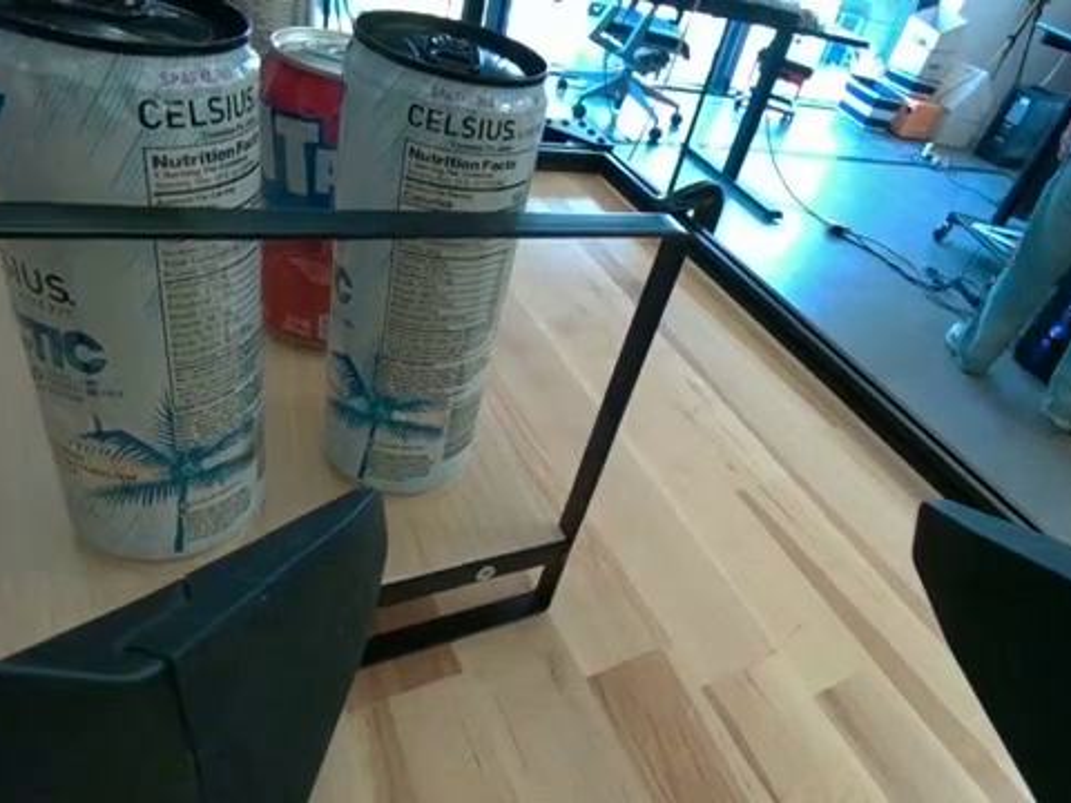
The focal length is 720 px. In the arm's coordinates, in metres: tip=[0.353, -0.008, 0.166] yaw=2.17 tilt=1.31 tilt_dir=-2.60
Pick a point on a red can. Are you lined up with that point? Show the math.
Red can: at (302, 92)
Where the gripper would land if lowered straight down: below the image
Offset right in the image ≈ -0.120 m
Offset up in the image ≈ 0.199 m
Image right, in the arm's axes = (cos(yaw), sin(yaw)) = (cos(2.17), sin(2.17)) = (-0.564, 0.826)
Image up, in the arm's axes = (-sin(yaw), cos(yaw)) = (-0.826, -0.564)
Move = offset right × image right + offset up × image up = -0.120 × (-0.564, 0.826) + 0.199 × (-0.826, -0.564) = (-0.097, -0.211) m
Target = tip + move = (0.353, -0.008) + (-0.097, -0.211) = (0.256, -0.219) m
Length of the move = √((-0.097)² + (-0.211)²) = 0.232 m
Lined up (within 0.02 m)? 0.232 ≥ 0.02, so no
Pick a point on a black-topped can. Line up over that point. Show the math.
Black-topped can: at (445, 99)
Where the gripper would land if lowered straight down: below the image
Offset right in the image ≈ -0.056 m
Offset up in the image ≈ 0.115 m
Image right, in the arm's axes = (cos(yaw), sin(yaw)) = (cos(2.17), sin(2.17)) = (-0.564, 0.826)
Image up, in the arm's axes = (-sin(yaw), cos(yaw)) = (-0.826, -0.564)
Move = offset right × image right + offset up × image up = -0.056 × (-0.564, 0.826) + 0.115 × (-0.826, -0.564) = (-0.063, -0.111) m
Target = tip + move = (0.353, -0.008) + (-0.063, -0.111) = (0.290, -0.119) m
Length of the move = √((-0.063)² + (-0.111)²) = 0.128 m
Already lined up (within 0.02 m)? 0.128 ≥ 0.02, so no
